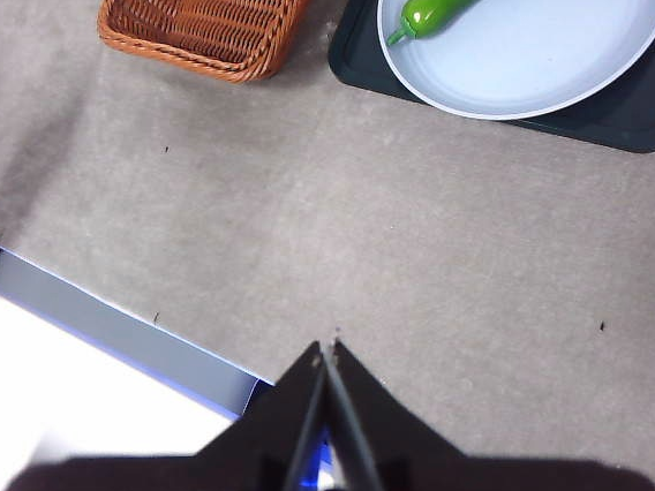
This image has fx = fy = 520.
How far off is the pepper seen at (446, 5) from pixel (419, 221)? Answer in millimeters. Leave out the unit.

162

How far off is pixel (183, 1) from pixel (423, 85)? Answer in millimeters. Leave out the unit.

268

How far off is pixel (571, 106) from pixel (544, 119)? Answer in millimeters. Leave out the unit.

19

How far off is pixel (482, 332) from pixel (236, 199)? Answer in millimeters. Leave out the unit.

232

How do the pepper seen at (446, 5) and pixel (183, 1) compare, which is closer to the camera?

pepper seen at (446, 5)

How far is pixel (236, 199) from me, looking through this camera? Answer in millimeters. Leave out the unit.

454

